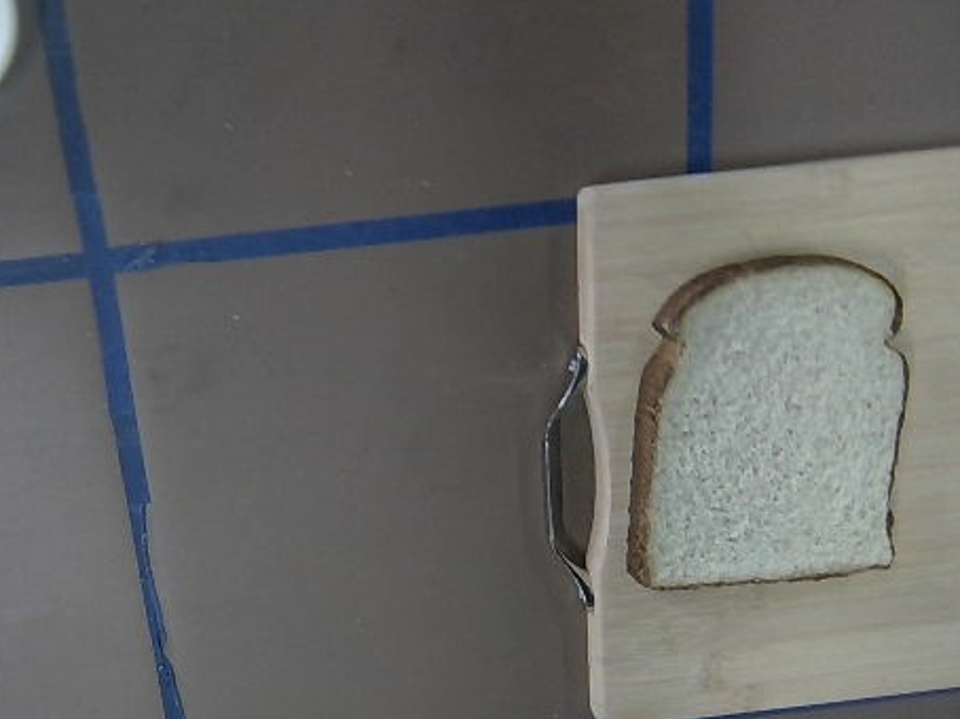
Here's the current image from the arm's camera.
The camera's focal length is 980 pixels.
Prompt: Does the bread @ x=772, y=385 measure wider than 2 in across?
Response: yes

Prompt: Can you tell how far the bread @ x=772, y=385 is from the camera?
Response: approx. 15.1 in

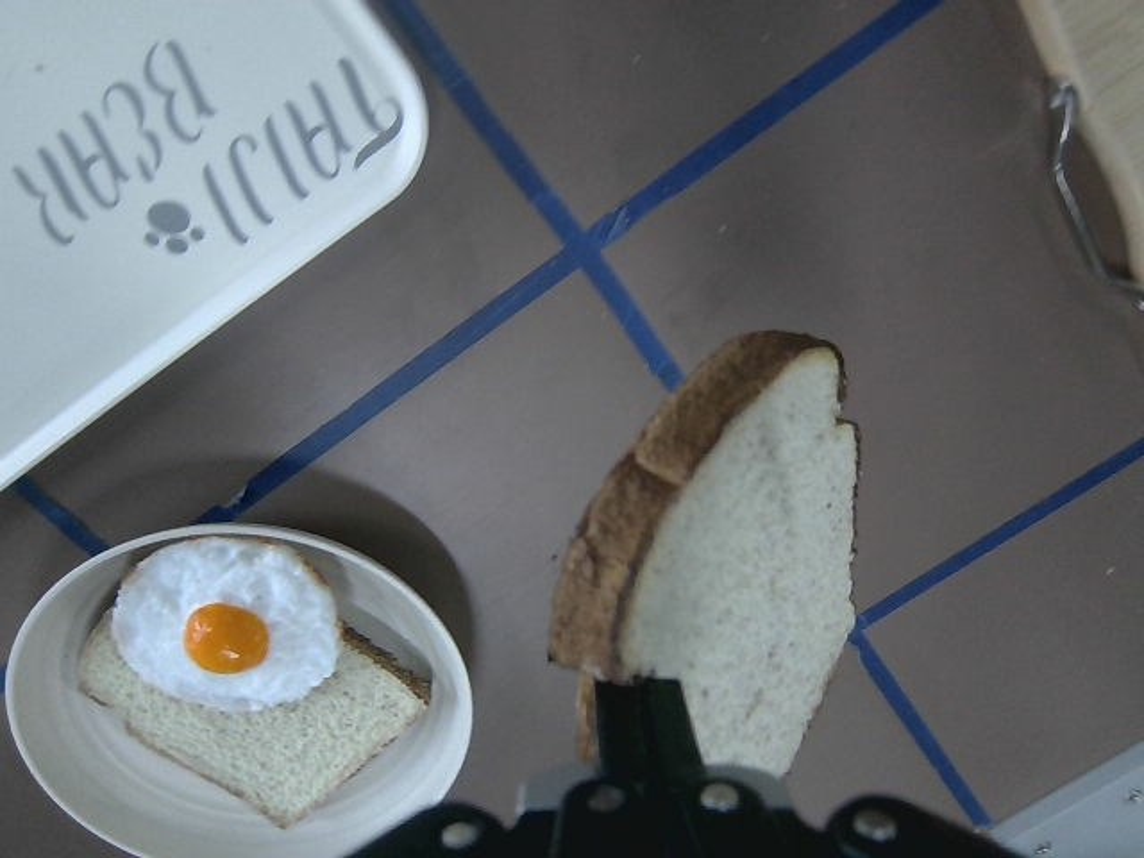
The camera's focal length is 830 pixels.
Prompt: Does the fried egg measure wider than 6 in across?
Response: no

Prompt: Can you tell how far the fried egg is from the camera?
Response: approx. 13.5 in

